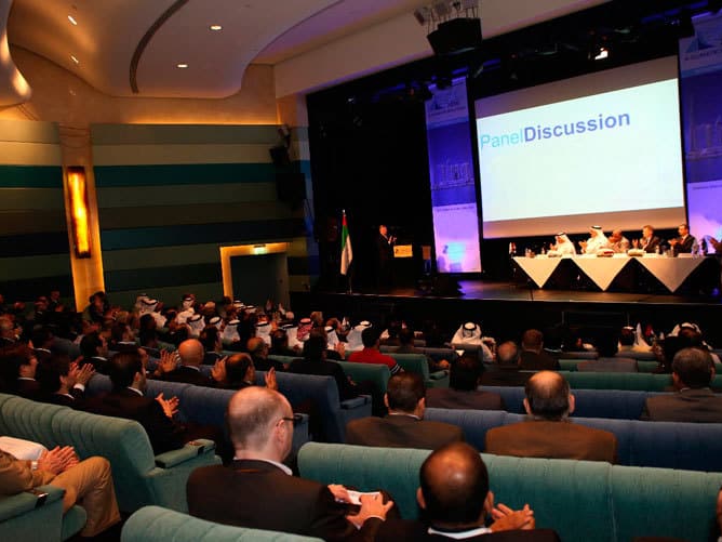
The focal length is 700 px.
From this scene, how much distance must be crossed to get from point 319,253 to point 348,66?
3908mm

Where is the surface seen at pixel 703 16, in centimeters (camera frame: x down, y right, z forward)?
(-360, 485, 995)

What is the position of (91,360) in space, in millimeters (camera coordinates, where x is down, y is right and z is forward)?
(708, -2127, 5517)

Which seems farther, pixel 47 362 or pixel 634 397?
pixel 47 362

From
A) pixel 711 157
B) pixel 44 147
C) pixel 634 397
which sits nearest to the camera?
pixel 634 397

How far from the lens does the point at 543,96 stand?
11.9 m

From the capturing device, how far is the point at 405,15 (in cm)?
1190

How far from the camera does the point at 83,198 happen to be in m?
13.0

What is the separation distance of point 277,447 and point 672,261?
8291mm

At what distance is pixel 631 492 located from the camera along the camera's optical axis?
2135mm

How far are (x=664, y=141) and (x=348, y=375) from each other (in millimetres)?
7381

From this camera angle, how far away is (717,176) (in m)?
10.0

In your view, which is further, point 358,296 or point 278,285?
point 278,285

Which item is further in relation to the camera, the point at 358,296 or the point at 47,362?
the point at 358,296

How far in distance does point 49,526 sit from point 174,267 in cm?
1101

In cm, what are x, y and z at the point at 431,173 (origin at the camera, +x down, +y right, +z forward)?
(-192, 139, 1381)

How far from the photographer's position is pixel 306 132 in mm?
14729

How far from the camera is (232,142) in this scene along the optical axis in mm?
14261

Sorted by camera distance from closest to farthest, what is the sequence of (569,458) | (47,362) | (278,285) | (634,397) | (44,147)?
(569,458), (634,397), (47,362), (44,147), (278,285)

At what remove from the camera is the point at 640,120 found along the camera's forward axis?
422 inches

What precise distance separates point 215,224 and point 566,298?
7387 millimetres

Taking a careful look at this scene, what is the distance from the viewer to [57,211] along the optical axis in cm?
1254

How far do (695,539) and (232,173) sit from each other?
13.0m
